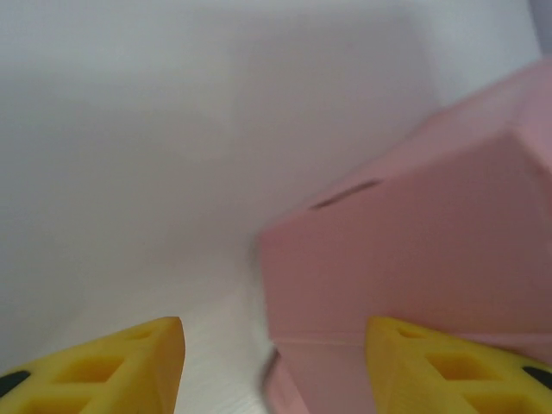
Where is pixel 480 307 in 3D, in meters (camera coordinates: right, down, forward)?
(0.045, 0.022, 0.073)

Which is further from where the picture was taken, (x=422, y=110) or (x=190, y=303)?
(x=422, y=110)

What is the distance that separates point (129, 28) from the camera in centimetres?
12.6

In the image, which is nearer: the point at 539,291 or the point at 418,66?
the point at 539,291

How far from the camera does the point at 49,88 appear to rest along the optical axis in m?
0.11

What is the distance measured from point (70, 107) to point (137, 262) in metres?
0.06

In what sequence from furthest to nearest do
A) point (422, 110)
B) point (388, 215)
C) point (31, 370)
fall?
1. point (422, 110)
2. point (388, 215)
3. point (31, 370)

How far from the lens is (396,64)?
0.795 feet

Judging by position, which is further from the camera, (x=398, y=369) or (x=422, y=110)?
(x=422, y=110)

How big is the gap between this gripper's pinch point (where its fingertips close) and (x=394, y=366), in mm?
32

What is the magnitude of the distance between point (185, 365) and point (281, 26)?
0.16 metres

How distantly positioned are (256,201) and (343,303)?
0.204ft

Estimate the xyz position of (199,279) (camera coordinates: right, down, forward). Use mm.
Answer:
(-28, 27, 127)

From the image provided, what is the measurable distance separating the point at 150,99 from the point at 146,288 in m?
0.07

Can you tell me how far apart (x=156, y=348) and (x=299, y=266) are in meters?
0.06

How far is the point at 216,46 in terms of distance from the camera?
0.15 metres

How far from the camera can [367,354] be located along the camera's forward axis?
0.09 meters

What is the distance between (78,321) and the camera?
10.2cm

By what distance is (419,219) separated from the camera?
0.08 meters

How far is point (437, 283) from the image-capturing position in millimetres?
79

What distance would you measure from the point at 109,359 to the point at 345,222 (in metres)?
0.07

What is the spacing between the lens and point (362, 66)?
0.707ft

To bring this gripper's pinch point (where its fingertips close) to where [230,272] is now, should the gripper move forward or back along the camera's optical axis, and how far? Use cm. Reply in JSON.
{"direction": "forward", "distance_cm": 4.2}

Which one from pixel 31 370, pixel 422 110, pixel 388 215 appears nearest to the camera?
pixel 31 370

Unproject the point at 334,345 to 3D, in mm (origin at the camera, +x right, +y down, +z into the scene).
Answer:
(20, 45, 109)

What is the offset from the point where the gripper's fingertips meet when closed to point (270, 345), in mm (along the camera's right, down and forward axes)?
(-3, 23, 48)

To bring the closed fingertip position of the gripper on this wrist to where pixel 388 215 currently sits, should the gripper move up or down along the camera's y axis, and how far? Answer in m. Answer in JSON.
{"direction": "up", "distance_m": 0.032}
